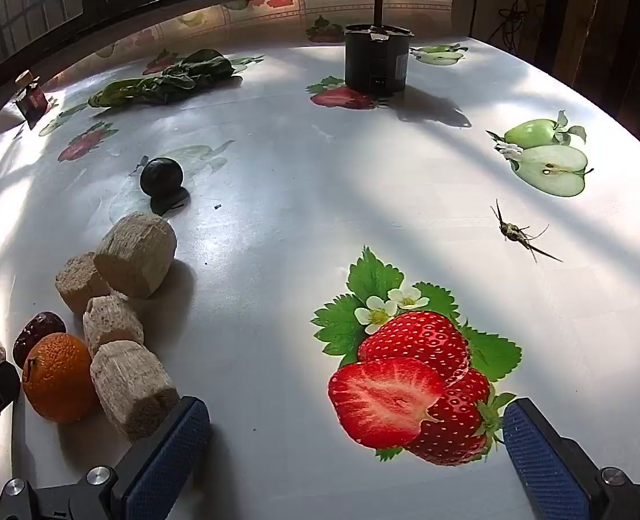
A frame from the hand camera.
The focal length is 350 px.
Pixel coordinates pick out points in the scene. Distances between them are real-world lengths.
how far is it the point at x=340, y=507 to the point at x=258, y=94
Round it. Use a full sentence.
The distance of the point at x=340, y=507 from the point at x=258, y=94 is about 32 cm.
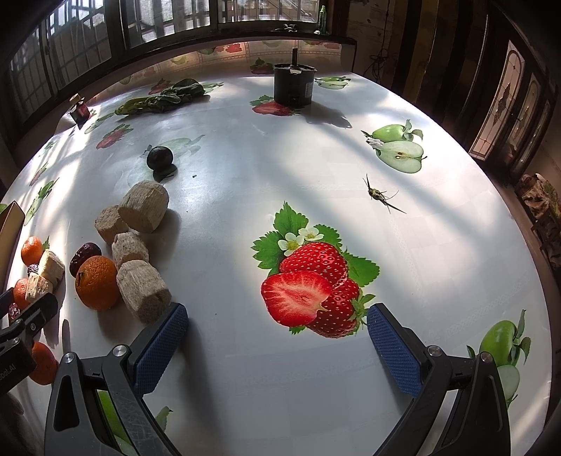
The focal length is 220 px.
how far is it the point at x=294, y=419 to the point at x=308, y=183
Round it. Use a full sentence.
The distance of the point at x=294, y=419 from the point at x=308, y=183 is about 16 cm.
